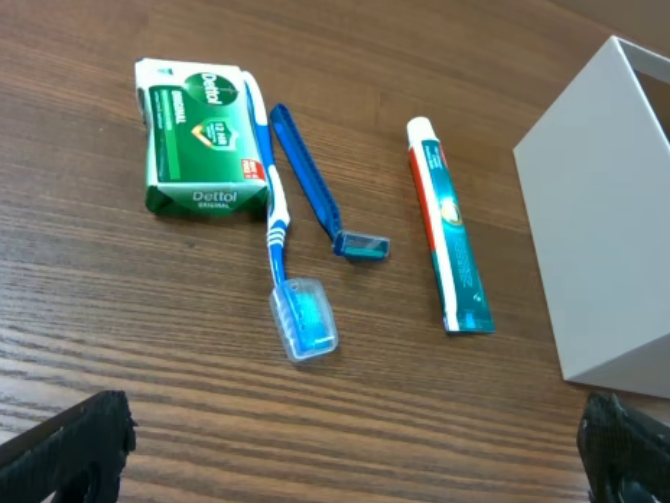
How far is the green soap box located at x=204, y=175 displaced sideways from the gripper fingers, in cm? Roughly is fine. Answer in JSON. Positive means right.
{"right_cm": -7}
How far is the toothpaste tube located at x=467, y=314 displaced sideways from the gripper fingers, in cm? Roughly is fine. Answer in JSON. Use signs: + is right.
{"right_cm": 6}
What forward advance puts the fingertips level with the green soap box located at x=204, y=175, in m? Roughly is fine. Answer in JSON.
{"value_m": 0.14}
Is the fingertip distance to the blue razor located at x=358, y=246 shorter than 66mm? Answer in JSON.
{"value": false}
